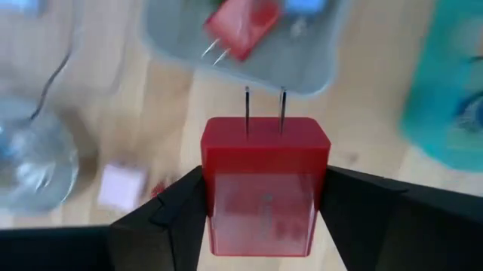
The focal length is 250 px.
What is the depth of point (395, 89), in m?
0.24
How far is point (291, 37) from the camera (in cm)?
23.7
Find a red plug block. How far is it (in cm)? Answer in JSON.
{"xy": [266, 165], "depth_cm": 8.5}
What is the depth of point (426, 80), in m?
0.24
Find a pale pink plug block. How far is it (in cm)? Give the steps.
Pixel: (123, 184)
Edge pixels: (117, 208), (126, 167)
Apparent size = √((126 - 117)² + (208 - 167)²) = 42 px
Actual size ≈ 4.5 cm
Depth = focal length × actual size / apparent size = 250 × 4.5 / 42 = 26.8 cm
